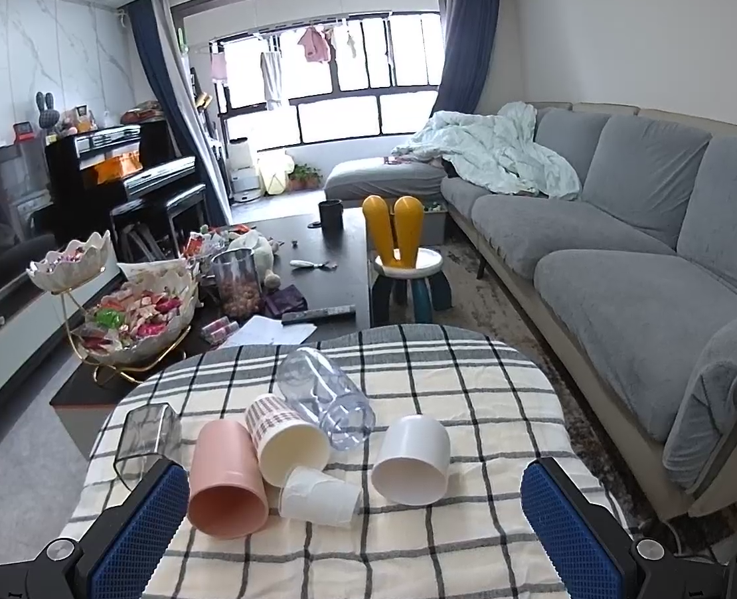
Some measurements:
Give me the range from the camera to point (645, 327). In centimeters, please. I'd estimate 69.4 cm.
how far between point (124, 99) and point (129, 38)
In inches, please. They're about 26.6 in apart.
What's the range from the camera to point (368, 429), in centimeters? 41.8 cm, roughly.
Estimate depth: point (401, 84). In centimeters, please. Roughly 421.5 cm.
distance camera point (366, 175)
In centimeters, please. Point (366, 175) sits about 252.5 cm away.
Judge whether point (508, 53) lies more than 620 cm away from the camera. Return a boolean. False
